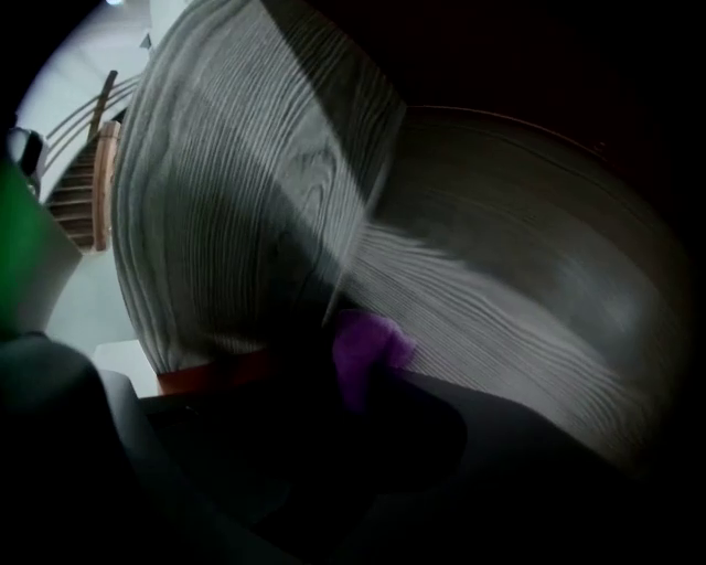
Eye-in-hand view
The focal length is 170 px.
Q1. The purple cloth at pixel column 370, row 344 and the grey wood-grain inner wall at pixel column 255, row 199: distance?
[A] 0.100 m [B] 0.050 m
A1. A

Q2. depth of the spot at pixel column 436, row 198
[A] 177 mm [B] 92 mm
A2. B

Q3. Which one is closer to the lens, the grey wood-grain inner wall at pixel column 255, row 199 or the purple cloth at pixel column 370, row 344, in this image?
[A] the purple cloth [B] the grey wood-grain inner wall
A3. B

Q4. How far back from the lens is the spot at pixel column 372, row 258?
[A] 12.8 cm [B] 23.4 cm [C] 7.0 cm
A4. A

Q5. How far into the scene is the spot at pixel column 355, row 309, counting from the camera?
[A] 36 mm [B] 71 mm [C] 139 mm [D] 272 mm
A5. C

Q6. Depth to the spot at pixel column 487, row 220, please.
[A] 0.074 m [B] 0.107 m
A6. A

